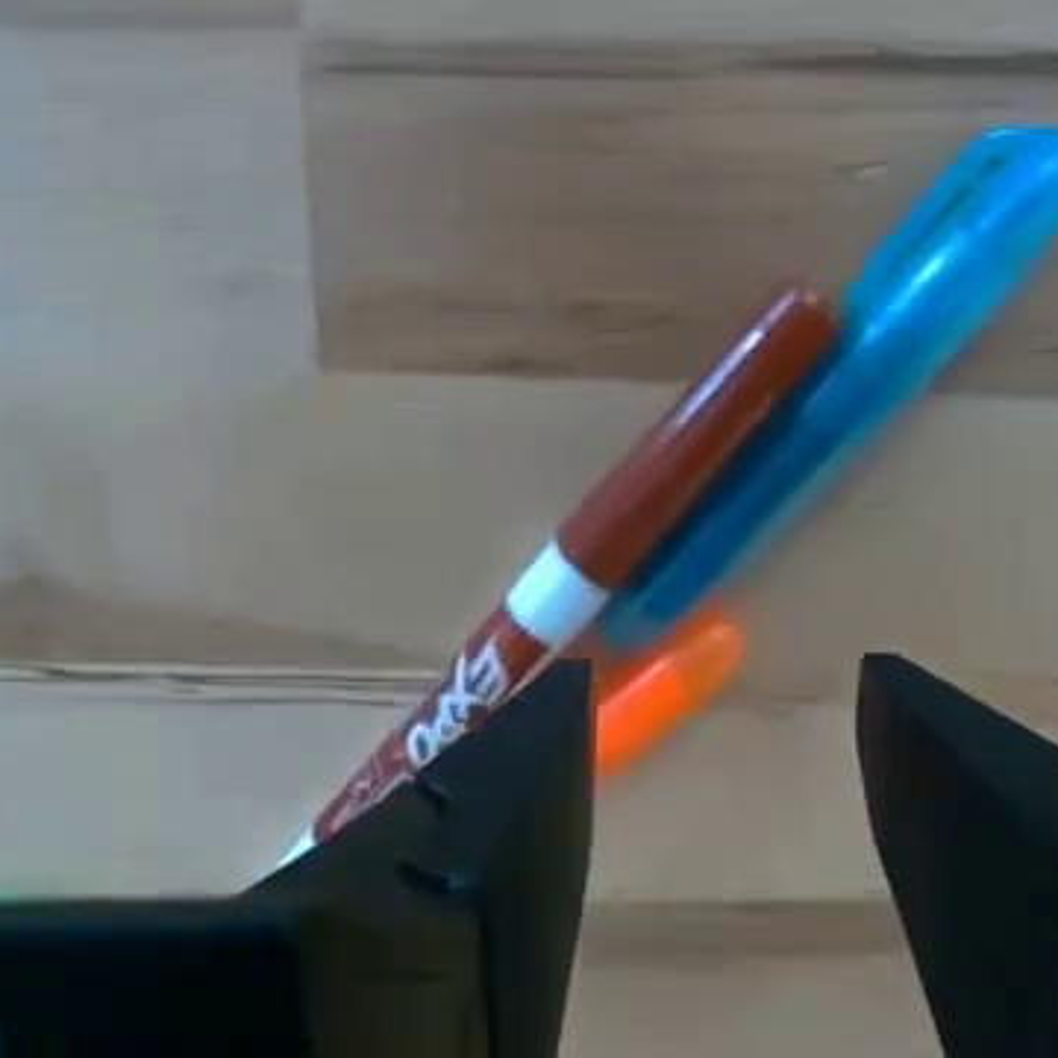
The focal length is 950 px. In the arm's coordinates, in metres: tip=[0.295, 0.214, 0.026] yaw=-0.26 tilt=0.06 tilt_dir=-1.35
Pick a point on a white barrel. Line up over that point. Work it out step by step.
White barrel: pixel (568, 589)
Going straight down, the gripper lands at: (713, 567)
Error right in the picture ~ -0.021 m
Error up in the picture ~ -0.002 m
Picture right, in the arm's axes = (cos(yaw), sin(yaw)) = (cos(-0.26), sin(-0.26)) = (0.966, -0.257)
Picture up, in the arm's axes = (-sin(yaw), cos(yaw)) = (0.257, 0.966)
Move = error right * picture right + error up * picture up = -0.021 * (0.966, -0.257) + (-0.002) * (0.257, 0.966) = (-0.021, 0.003) m
Goal = tip + move = (0.295, 0.214) + (-0.021, 0.003) = (0.274, 0.217) m
Length of the move = sqrt((-0.021)**2 + 0.003**2) = 0.021 m
Lined up to begin with (within 0.02 m)? 0.021 >= 0.02, so no
